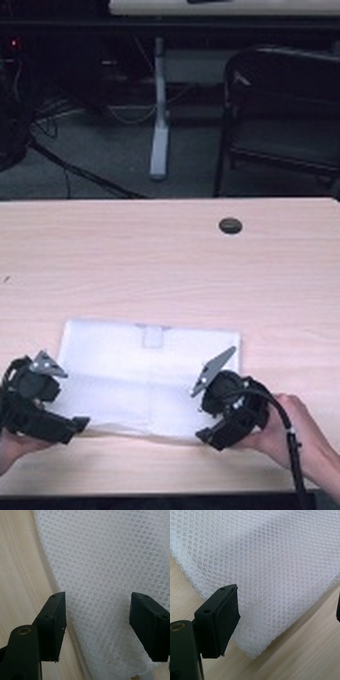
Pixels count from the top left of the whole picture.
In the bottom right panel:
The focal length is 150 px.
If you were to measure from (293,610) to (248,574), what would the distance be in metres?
0.053

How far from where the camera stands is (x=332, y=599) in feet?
0.456

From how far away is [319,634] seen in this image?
0.134 metres

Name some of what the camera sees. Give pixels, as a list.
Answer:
- white mesh cloth (283, 563)

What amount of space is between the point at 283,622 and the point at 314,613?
0.035 m

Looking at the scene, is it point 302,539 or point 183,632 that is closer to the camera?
point 183,632

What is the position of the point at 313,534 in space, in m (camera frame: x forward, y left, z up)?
(0.147, -0.059, 0.061)

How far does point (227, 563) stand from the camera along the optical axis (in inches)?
5.80

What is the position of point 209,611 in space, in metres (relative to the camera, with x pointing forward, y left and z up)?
(0.074, 0.020, -0.008)

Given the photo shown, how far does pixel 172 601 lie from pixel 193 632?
0.302 feet

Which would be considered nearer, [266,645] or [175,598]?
[266,645]

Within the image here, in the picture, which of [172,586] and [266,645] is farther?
[172,586]

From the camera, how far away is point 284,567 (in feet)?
0.472

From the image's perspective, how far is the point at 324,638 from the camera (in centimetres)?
13.3

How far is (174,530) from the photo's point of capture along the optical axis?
0.500 ft

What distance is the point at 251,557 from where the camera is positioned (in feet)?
0.485

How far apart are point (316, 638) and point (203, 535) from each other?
14.1 centimetres

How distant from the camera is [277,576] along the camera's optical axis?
5.60 inches
